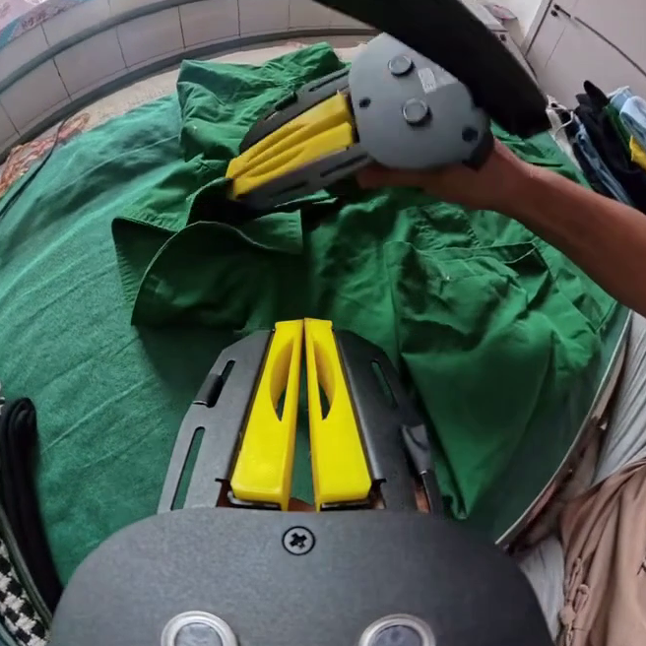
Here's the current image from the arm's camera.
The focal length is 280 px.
Input: Quick one: depth of the surface at (488,253)?
Output: 36.5 cm
Input: Which is nearer to us in this shot, the surface at (256,225) or the surface at (446,438)?
Output: The surface at (446,438)
Input: How much distance separates the camera from the surface at (165,450)?
Output: 23.4 cm
Input: What depth does the camera see the surface at (452,535) at?
Output: 4.5 cm
